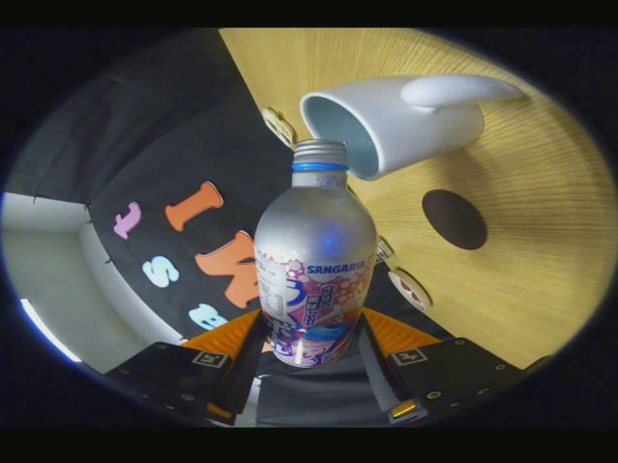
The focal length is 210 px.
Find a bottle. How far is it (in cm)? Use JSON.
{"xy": [315, 254], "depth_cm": 8.8}
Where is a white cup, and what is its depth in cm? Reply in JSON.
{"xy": [396, 123], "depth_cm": 7.3}
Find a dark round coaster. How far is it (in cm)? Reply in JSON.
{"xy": [455, 219], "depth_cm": 19.6}
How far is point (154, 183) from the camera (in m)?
0.787
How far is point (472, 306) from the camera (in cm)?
26.7
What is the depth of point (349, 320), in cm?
11.3
